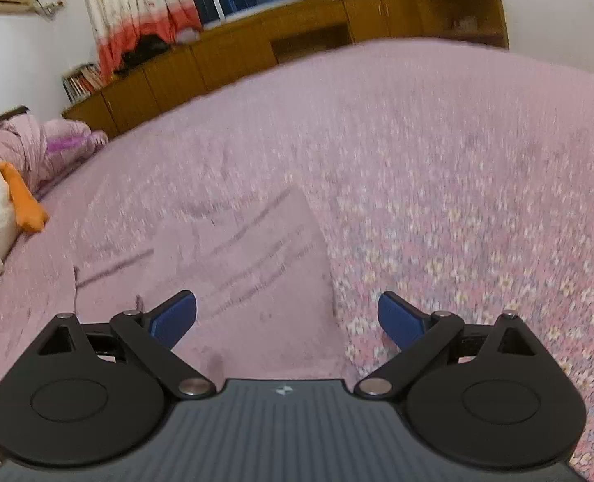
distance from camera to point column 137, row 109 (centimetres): 195.7
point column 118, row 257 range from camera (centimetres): 32.5
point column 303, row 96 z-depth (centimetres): 62.4
